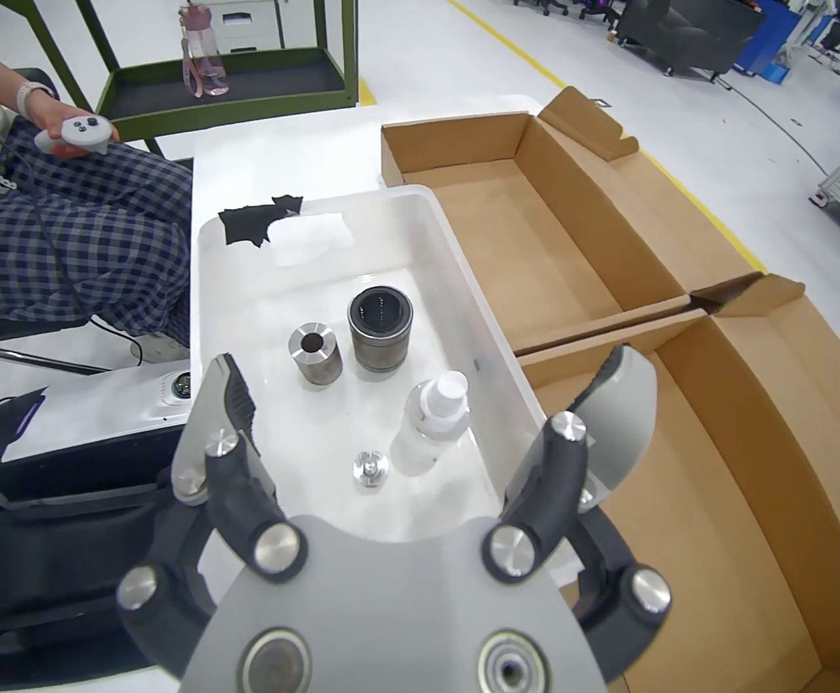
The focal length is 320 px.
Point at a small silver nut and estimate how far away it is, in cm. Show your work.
Pixel: (371, 470)
Opposite edges: (368, 488), (373, 451)
Size in pixels = √((373 − 368)² + (488 − 451)²) = 37 px
True size ≈ 2.5 cm
Depth = focal length × true size / size in pixels = 320 × 2.5 / 37 = 21.6 cm
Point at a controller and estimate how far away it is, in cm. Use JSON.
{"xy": [77, 131], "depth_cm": 43.0}
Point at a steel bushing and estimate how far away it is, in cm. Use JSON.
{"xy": [315, 352], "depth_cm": 25.0}
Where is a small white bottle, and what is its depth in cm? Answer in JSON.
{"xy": [438, 414], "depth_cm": 16.1}
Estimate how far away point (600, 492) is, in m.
0.085
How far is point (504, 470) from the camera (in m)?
0.240
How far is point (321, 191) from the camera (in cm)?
41.8
